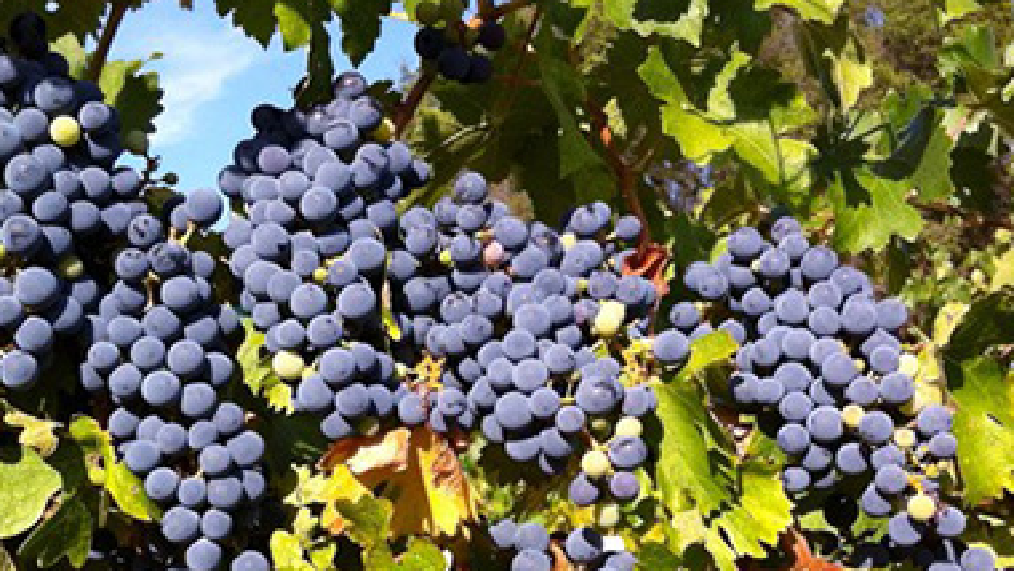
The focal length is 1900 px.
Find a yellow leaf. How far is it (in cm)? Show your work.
Position in the image: (401, 481)
Edges: (321, 462), (473, 500)
Size in pixels = √((473 - 321)² + (500 - 462)²) = 157 px
Actual size ≈ 7.0 cm
Depth = focal length × actual size / size in pixels = 1900 × 7.0 / 157 = 84.7 cm
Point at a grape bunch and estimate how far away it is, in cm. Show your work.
Position in the image: (321, 249)
Edges: (334, 438), (337, 78)
Size in pixels = √((337 - 334)² + (438 - 78)²) = 360 px
Actual size ≈ 15.8 cm
Depth = focal length × actual size / size in pixels = 1900 × 15.8 / 360 = 83.4 cm
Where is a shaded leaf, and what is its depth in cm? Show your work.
Position in the image: (991, 430)
Edges: (977, 358), (1001, 494)
Size in pixels = √((1001 - 977)² + (494 - 358)²) = 138 px
Actual size ≈ 6.4 cm
Depth = focal length × actual size / size in pixels = 1900 × 6.4 / 138 = 88.1 cm
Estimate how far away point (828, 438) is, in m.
0.858
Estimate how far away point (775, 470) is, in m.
0.860
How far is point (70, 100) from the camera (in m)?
0.838
